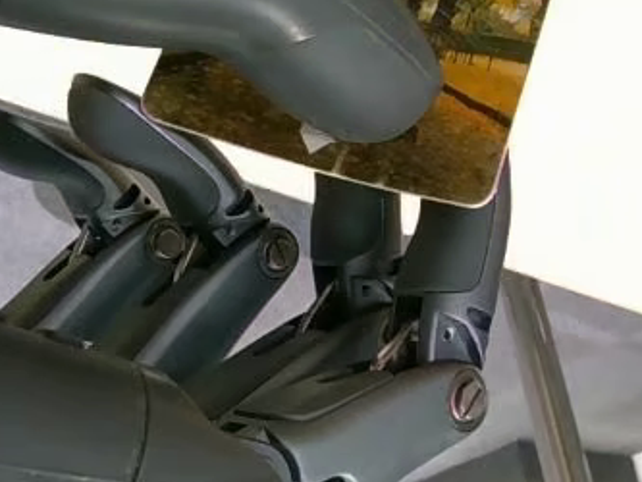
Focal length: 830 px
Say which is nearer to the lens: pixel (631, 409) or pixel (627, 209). Pixel (627, 209).
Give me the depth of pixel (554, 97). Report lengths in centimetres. Approximately 28.1 centimetres.
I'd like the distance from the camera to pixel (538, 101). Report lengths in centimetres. Approximately 28.2 centimetres.
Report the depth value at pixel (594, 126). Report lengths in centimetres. Approximately 29.6 centimetres.
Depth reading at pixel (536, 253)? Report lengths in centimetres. Approximately 37.2 centimetres.
